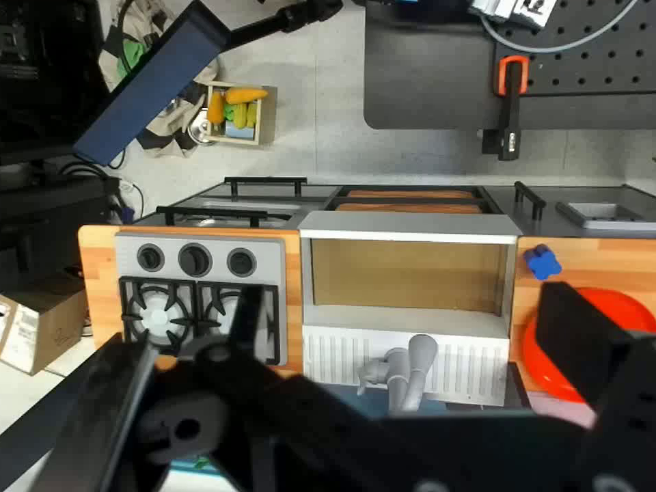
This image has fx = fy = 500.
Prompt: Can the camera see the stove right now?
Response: Yep

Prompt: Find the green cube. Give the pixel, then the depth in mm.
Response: I can't tell, because I don't see any green cube.

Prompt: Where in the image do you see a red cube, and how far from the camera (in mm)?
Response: I can't spot any red cube.

